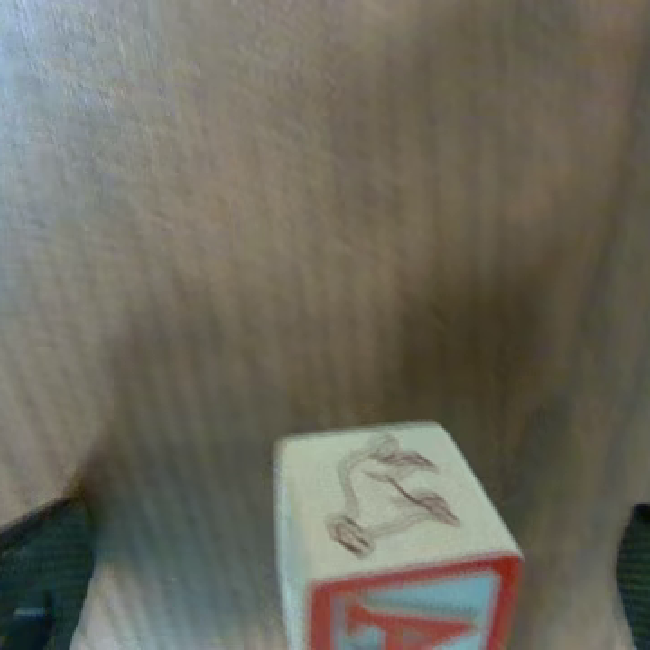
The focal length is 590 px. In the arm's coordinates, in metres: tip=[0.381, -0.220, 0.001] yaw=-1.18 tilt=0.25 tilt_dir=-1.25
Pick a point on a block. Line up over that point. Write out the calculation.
Block: at (399, 557)
Spot straight below the gripper: (343, 533)
Error right in the image ≈ 0.004 m
Error up in the image ≈ 0.011 m (measured in the arm's xy plane; from this camera angle, the point appears below the landing spot)
Image right, in the arm's axes = (cos(yaw), sin(yaw)) = (cos(-1.18), sin(-1.18)) = (0.381, -0.925)
Image up, in the arm's axes = (-sin(yaw), cos(yaw)) = (0.925, 0.381)
Move = error right × image right + error up × image up = 0.004 × (0.381, -0.925) + 0.011 × (0.925, 0.381) = (0.012, 0.000) m
Target = tip + move = (0.381, -0.220) + (0.012, 0.000) = (0.393, -0.220) m
Distance to move = √(0.012² + 0.000²) = 0.012 m
Lined up to begin with (within 0.02 m)? 0.012 < 0.02, so yes
